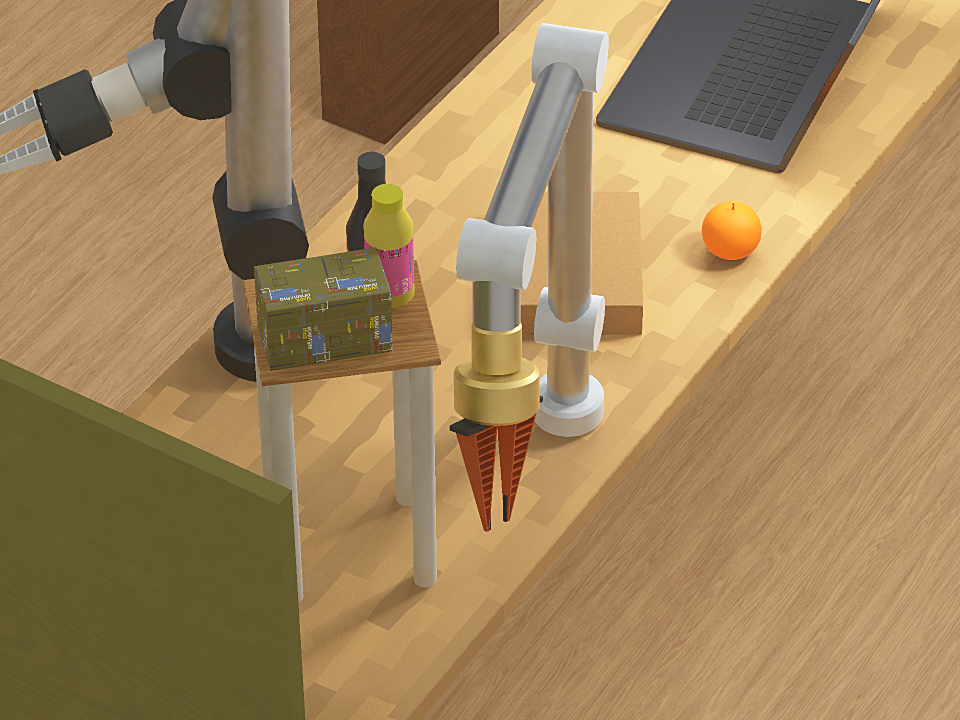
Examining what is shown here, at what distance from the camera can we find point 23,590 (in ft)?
9.87

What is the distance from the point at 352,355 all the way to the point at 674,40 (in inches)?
40.41

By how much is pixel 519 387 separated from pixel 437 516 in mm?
360

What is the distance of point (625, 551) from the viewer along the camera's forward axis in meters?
4.47

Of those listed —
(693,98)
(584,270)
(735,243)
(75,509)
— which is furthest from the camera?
(693,98)

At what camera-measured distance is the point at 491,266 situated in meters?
2.99

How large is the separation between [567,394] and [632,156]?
0.48 m

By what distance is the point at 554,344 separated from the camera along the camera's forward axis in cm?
337.2

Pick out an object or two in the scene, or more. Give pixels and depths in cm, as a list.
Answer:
- box [323, 308]: 301.4 cm
- laptop [736, 76]: 388.6 cm

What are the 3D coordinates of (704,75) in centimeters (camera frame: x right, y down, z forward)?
(27.3, -34.6, 388.9)

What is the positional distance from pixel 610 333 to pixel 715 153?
1.111 ft

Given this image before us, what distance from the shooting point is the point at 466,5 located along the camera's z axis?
520.1 cm

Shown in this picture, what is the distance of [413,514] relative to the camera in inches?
126.63

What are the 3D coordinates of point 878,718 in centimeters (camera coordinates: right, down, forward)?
(52.9, 47.6, 424.4)

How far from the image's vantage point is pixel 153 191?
5.05 metres

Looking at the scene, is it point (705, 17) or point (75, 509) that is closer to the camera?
point (75, 509)

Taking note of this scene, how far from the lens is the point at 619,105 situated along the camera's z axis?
384.6 cm

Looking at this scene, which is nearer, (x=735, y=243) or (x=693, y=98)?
(x=735, y=243)
